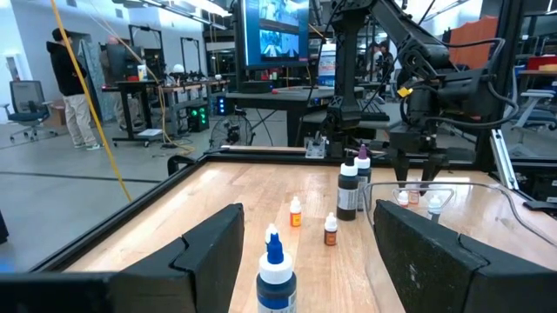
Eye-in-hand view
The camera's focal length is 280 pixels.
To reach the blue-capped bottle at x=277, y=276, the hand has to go left.
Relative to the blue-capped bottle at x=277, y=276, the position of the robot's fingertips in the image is higher.
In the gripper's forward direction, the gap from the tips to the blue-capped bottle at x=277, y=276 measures 8.4 cm.
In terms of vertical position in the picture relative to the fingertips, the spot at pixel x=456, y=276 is further down.
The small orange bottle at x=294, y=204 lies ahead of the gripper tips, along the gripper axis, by 31.6 cm.
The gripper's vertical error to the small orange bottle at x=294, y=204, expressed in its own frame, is 17.3 cm down.
